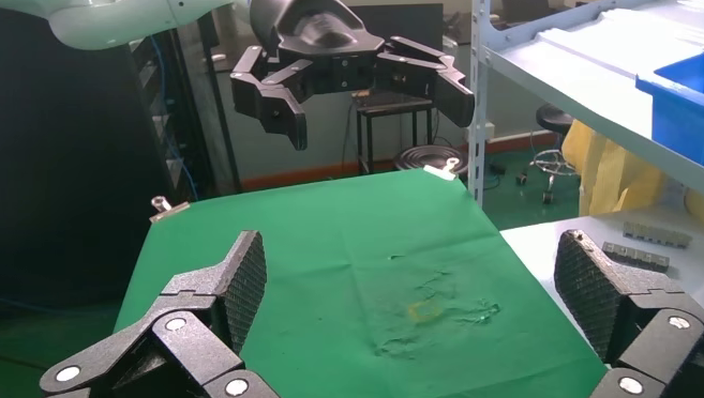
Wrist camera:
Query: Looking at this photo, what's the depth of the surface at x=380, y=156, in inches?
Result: 97.6
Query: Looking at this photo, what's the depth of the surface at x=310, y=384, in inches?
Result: 20.6
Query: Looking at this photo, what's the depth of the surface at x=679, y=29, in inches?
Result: 22.5
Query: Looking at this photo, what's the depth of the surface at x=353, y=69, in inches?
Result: 12.8
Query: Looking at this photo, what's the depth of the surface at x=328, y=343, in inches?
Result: 22.5
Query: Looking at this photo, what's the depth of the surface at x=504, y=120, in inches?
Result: 96.5
